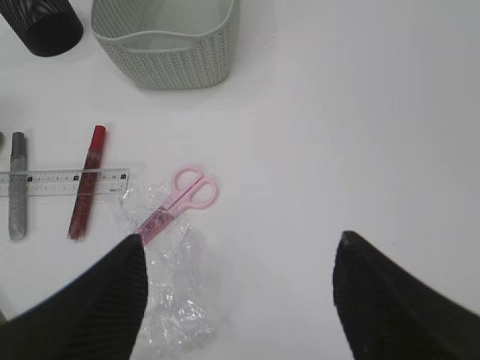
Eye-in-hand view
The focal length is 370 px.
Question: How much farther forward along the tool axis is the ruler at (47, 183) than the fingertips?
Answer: about 247 millimeters

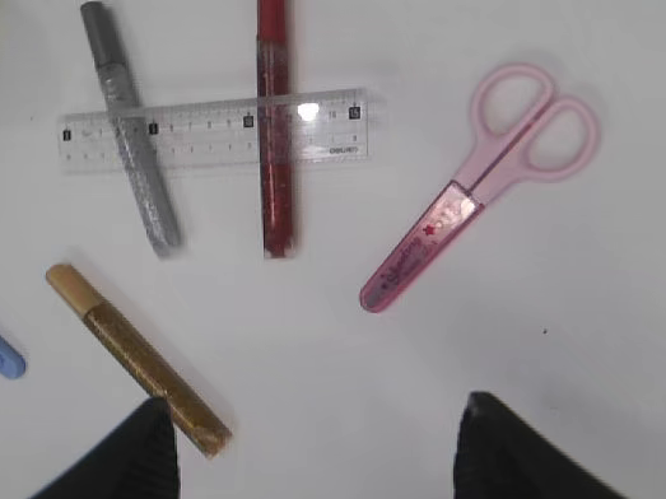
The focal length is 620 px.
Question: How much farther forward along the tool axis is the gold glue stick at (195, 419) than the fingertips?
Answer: about 159 millimeters

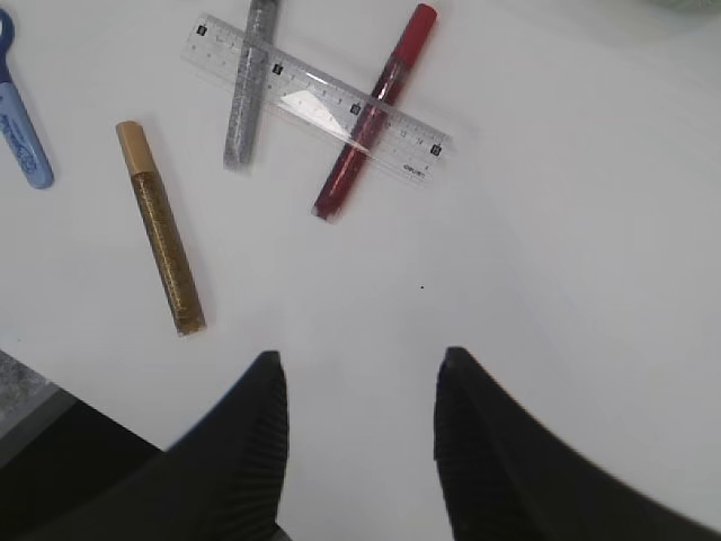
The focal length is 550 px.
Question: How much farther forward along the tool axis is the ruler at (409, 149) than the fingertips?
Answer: about 197 millimeters

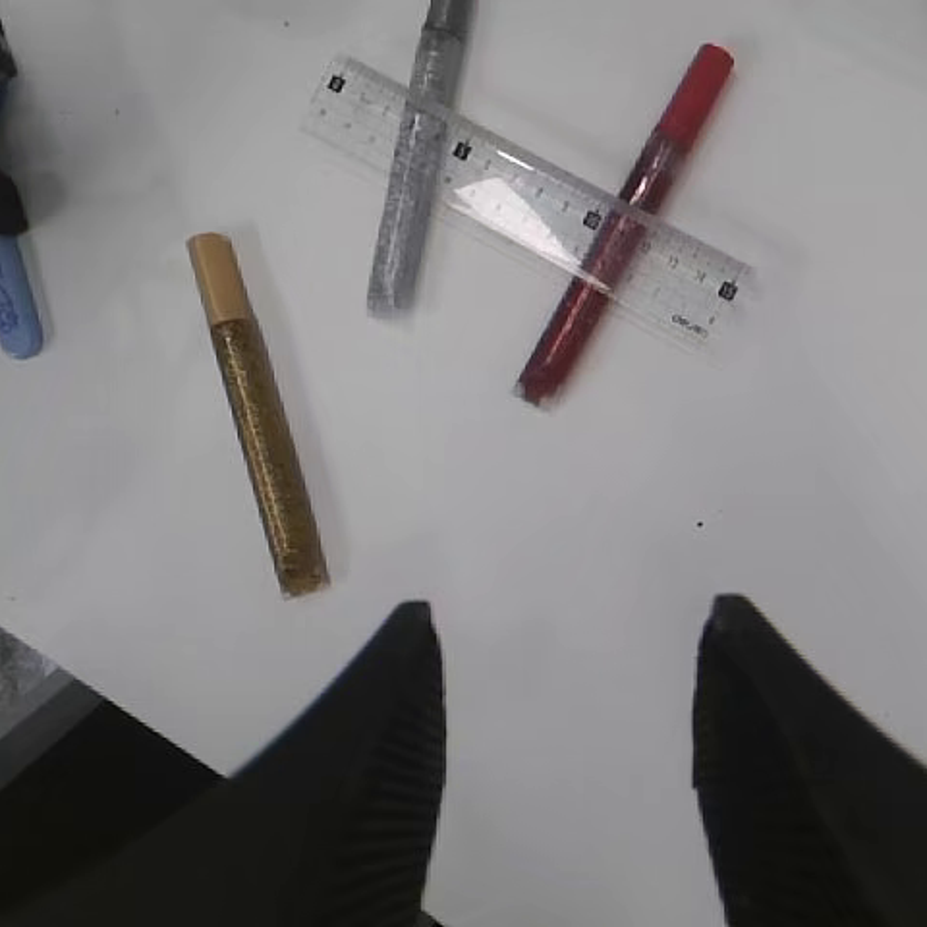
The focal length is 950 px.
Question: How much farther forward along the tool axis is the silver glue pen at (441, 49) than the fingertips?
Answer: about 245 millimeters

